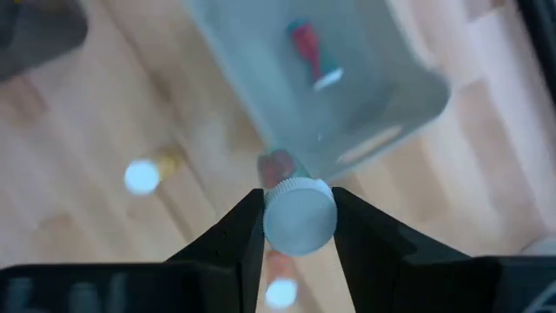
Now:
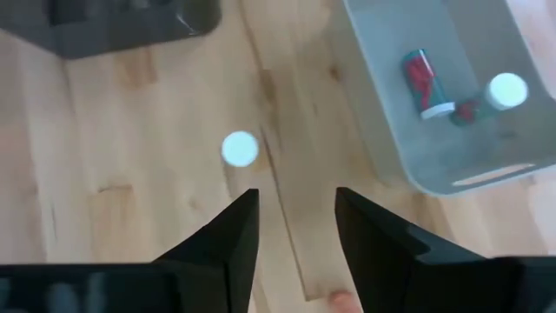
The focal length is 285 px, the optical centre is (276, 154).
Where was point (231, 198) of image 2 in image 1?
[161, 201]
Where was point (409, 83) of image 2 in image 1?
[299, 52]
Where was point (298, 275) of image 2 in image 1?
hidden
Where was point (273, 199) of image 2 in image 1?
[198, 193]
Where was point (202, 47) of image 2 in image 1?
[81, 60]
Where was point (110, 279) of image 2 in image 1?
on the gripper
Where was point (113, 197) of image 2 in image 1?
[56, 226]
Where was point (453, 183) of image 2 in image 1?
[334, 162]
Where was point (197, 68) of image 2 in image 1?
[85, 85]
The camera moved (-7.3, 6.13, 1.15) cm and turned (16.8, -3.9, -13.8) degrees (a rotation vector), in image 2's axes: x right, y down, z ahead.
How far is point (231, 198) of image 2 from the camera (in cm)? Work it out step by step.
Same point in image 1: (161, 201)
Lens distortion: small
Corrected for the turn = (161, 201) rotated by (-16.8, 3.9, 13.8) degrees = (156, 261)
Shift in x = 156 - 231 = -75 px
Pixels from centre = 156 - 276 = -120 px
Depth = (focal length * move right - pixels from centre * move ahead) / shift = (285 * (-7.3) - (-120) * 1.15) / (-75) = (-2080.5 - (-138)) / (-75) = -1942.5 / (-75) = 25.9 cm
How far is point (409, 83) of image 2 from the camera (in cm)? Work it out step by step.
Same point in image 1: (299, 52)
Lens distortion: small
Corrected for the turn = (299, 52) rotated by (-16.8, 3.9, 13.8) degrees = (330, 149)
Shift in x = 330 - 409 = -79 px
Pixels from centre = 330 - 276 = 54 px
Depth = (focal length * move right - pixels from centre * move ahead) / shift = (285 * (-7.3) - 54 * 1.15) / (-79) = (-2080.5 - 62.1) / (-79) = -2142.6 / (-79) = 27.1 cm
